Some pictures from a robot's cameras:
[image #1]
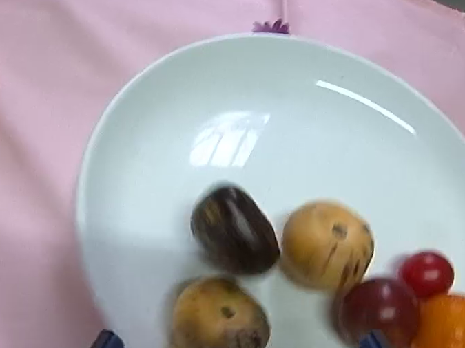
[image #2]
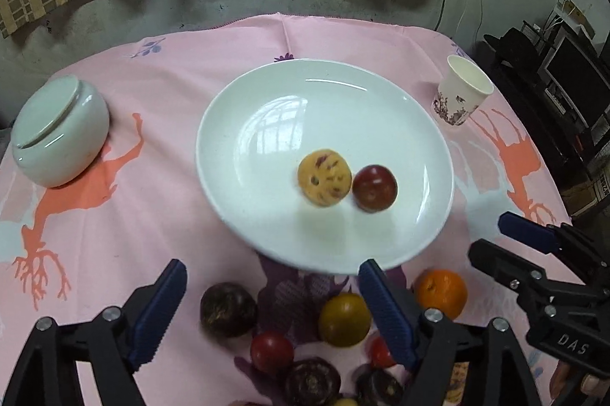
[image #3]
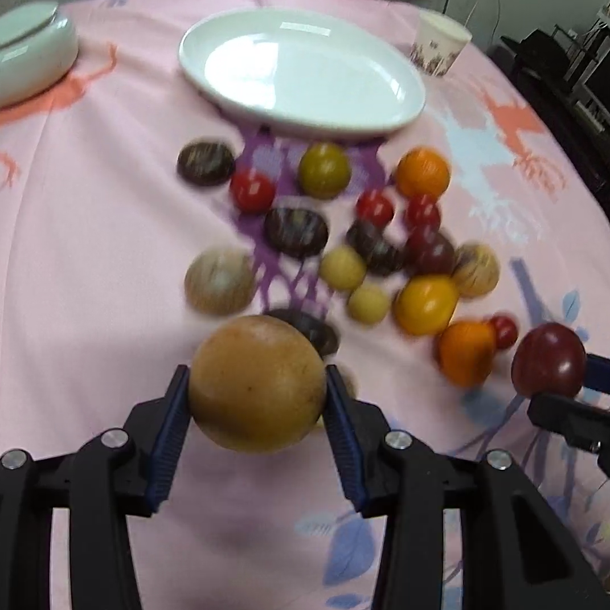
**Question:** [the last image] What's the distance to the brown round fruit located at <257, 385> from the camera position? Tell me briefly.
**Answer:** Around 0.100 m.

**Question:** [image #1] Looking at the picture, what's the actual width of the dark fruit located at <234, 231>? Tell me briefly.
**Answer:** Around 0.031 m, I'd say.

